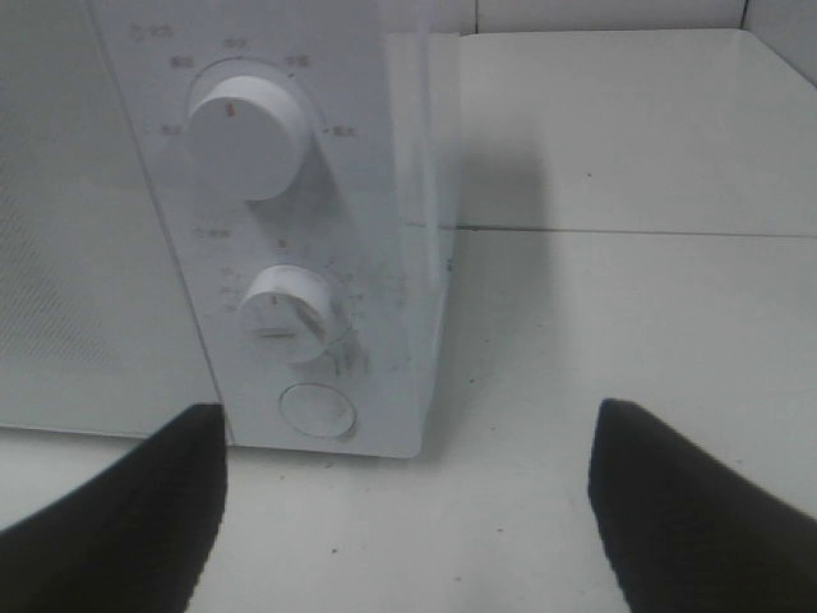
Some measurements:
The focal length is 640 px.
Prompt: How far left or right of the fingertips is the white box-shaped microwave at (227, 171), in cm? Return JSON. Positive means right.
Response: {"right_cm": -5.7}

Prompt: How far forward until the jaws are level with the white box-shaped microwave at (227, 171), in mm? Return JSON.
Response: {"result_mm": 108}

